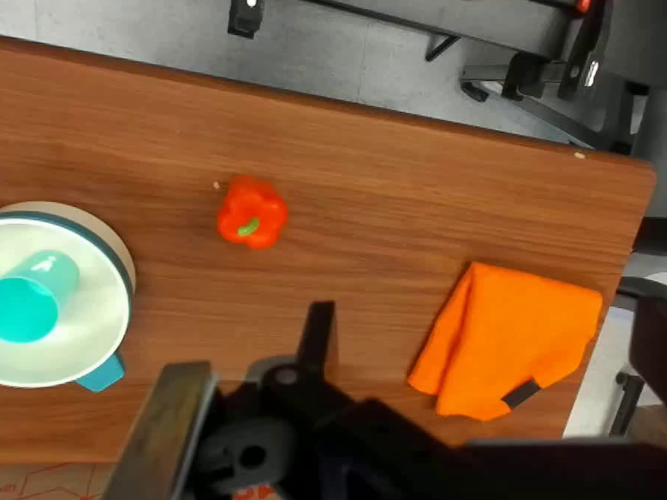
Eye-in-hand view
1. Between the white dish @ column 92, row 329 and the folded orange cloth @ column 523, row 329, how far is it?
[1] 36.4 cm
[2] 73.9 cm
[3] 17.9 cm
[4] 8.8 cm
1
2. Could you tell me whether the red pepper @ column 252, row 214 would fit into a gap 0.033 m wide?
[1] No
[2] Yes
1
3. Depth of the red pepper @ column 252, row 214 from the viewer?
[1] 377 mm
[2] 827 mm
1
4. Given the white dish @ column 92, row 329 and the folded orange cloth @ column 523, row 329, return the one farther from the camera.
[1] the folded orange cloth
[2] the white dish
1
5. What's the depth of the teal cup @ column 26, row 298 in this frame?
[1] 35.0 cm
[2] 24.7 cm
1
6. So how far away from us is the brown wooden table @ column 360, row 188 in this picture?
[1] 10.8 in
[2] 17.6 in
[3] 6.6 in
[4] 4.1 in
2
